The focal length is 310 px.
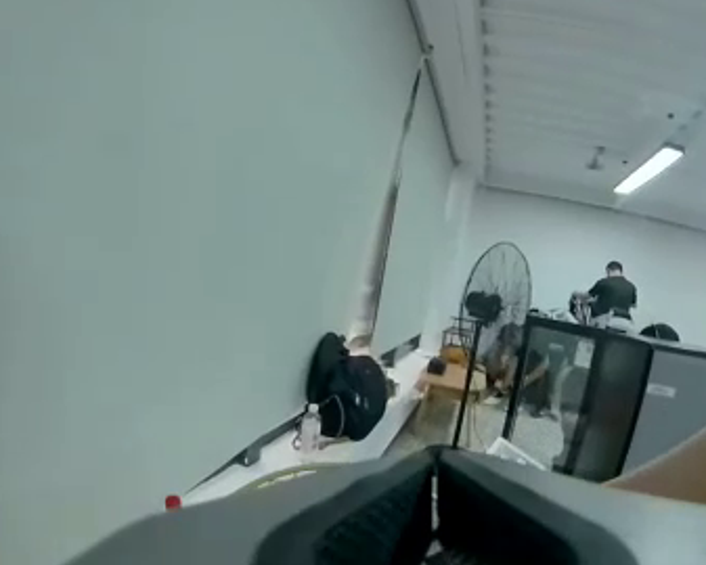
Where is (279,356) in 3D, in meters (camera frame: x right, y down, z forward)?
(-0.259, 0.254, 1.099)

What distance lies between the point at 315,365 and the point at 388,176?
1062 mm

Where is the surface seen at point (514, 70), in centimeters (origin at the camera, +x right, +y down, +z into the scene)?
(114.7, -168.7, 196.7)

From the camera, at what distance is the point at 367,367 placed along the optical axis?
1420 millimetres

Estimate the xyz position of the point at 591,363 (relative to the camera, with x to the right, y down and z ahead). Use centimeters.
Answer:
(78.4, 27.2, 83.2)

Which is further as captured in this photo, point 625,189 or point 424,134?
point 625,189

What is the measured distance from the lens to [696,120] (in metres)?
1.427

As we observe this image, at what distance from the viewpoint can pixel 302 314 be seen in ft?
3.933

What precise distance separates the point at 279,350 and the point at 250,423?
0.259 metres

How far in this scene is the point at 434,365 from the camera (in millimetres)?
2249

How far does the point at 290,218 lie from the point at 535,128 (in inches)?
112.04

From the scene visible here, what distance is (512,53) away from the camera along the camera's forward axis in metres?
1.806

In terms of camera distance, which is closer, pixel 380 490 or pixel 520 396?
pixel 380 490

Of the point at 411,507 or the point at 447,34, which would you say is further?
the point at 447,34

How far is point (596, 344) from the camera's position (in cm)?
82.4

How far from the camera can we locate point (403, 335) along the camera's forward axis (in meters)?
2.561

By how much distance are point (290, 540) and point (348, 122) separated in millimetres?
1351

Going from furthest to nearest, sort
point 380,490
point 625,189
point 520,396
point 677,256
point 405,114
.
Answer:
point 677,256 > point 625,189 > point 405,114 > point 520,396 > point 380,490

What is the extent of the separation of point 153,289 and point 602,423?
1.184 metres

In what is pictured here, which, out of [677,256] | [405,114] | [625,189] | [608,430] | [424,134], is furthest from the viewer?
[677,256]

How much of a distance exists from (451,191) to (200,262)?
3088 millimetres

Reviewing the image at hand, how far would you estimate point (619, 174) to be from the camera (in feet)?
8.974

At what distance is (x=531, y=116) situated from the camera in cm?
244.2
